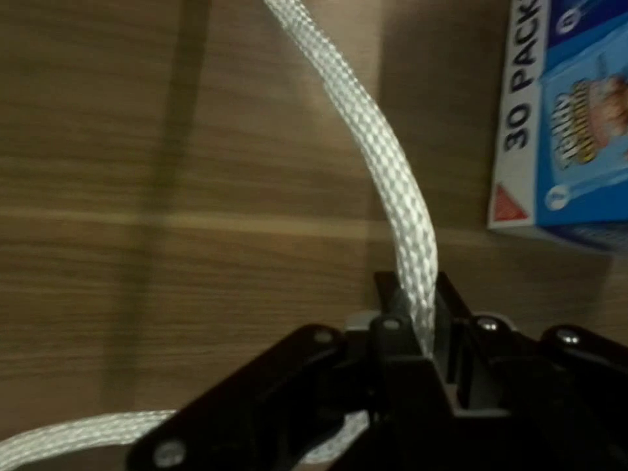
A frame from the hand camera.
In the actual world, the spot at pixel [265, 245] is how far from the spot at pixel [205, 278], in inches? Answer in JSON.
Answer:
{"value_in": 1.5}
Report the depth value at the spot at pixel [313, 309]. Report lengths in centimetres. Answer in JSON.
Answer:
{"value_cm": 29.4}
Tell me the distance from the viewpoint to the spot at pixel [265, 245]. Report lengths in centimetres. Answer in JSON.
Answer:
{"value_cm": 28.2}
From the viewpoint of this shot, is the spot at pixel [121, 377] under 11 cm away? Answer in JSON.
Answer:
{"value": false}
